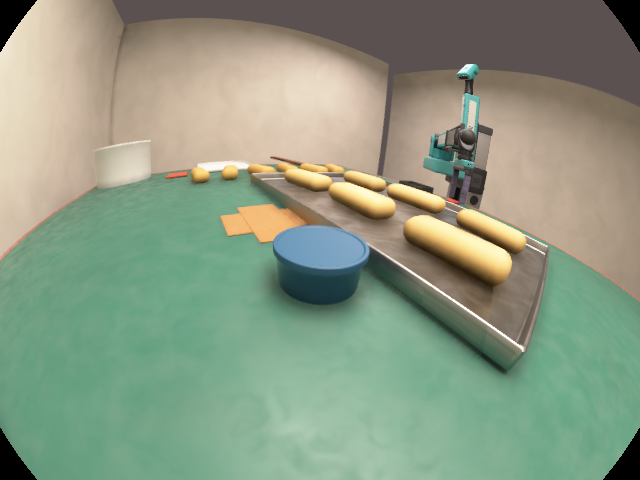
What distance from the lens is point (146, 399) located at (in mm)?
108

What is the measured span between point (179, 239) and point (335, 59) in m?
3.125

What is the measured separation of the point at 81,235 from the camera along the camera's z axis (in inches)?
12.60

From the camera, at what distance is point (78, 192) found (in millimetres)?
917

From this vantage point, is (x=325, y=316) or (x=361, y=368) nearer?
(x=361, y=368)

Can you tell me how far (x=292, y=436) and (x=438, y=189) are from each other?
353.1cm

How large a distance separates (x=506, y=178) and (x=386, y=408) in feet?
10.242

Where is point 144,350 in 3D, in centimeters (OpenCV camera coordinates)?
(-16.9, 10.6, 15.0)

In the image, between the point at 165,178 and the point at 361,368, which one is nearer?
the point at 361,368

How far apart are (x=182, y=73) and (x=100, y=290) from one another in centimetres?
252.4

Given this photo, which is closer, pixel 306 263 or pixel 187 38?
pixel 306 263

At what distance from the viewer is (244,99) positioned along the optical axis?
2.045 metres

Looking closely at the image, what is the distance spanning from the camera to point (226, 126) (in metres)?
2.086

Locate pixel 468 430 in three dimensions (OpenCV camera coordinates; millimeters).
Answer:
(120, 155, 105)

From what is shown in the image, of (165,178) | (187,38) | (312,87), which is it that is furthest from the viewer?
(312,87)

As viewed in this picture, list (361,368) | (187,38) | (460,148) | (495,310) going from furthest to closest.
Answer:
1. (187,38)
2. (460,148)
3. (495,310)
4. (361,368)

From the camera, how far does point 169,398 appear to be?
0.117 metres

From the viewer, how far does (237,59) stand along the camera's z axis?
177.6 centimetres

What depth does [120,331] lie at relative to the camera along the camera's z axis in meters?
0.158

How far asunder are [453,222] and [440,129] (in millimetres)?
3014

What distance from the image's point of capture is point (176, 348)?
164 mm

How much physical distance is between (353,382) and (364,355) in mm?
33

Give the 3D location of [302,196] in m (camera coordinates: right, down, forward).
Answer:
(-0.053, -0.131, 0.664)
